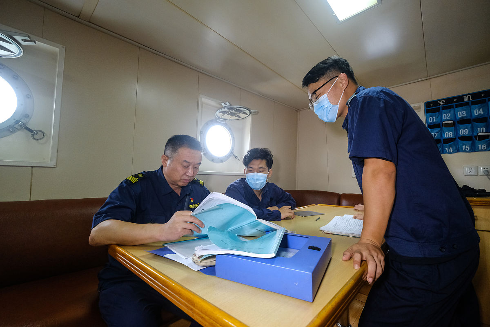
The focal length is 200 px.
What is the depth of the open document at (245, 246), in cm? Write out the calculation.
Opposite edges: (196, 247), (278, 248)
Actual size ≈ 26.3 cm
Apparent size = √((278 - 196)² + (248 - 247)²) = 82 px
Depth = focal length × actual size / apparent size = 200 × 26.3 / 82 = 64.1 cm
